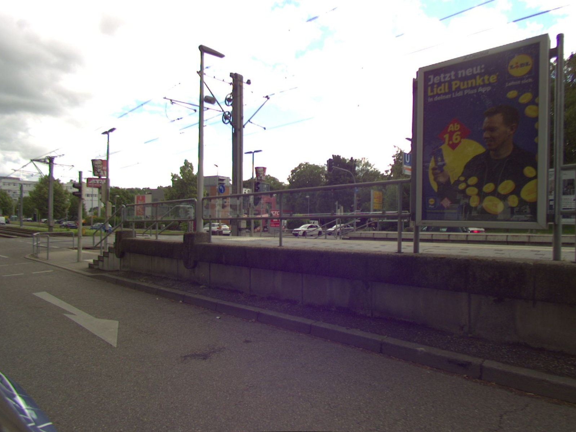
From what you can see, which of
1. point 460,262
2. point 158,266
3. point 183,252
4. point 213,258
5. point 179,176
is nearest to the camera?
point 460,262

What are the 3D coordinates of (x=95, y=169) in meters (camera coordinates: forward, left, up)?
(80.86, 42.35, 10.02)

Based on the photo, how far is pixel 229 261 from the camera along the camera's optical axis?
6.34 meters

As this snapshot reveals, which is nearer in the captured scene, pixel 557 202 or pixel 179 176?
pixel 557 202

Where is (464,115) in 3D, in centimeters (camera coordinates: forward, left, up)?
(389, -195, 107)

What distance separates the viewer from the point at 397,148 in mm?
50758

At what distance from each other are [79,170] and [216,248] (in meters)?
9.11

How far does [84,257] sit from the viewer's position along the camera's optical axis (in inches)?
571

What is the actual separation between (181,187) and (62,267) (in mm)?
37180

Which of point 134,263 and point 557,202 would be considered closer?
point 557,202

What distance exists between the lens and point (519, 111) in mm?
3483

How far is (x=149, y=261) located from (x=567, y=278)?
314 inches

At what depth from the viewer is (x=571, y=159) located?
3.28 m

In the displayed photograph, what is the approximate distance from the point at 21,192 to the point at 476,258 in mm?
78361

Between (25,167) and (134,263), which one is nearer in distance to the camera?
(134,263)

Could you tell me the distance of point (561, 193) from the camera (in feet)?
11.1

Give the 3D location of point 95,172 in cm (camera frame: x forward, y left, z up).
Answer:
(8083, 4236, 923)

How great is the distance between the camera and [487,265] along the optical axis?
3.51 meters

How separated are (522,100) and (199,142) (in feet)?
18.8

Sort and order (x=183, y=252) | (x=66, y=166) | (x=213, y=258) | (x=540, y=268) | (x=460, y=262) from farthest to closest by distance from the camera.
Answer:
(x=66, y=166) > (x=183, y=252) > (x=213, y=258) > (x=460, y=262) > (x=540, y=268)

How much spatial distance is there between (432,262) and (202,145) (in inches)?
209

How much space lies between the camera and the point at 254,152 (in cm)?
1996

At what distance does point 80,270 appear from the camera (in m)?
10.8
